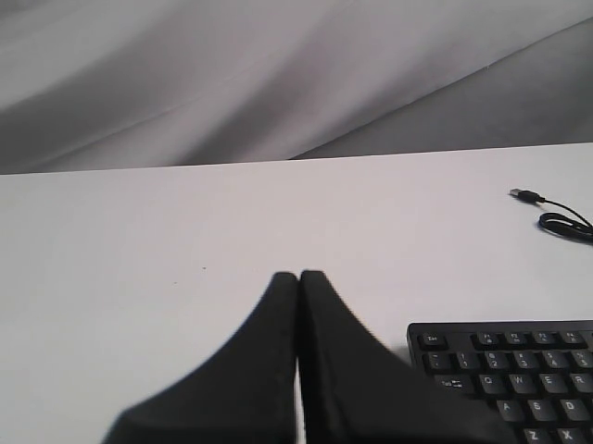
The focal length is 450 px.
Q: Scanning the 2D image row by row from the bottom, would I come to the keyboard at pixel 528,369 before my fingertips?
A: Yes.
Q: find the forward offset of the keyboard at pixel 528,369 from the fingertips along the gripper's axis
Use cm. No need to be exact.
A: Approximately 15 cm.
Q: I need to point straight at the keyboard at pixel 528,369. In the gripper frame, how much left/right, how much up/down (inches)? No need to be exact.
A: Move 6 in to the right and 6 in down.
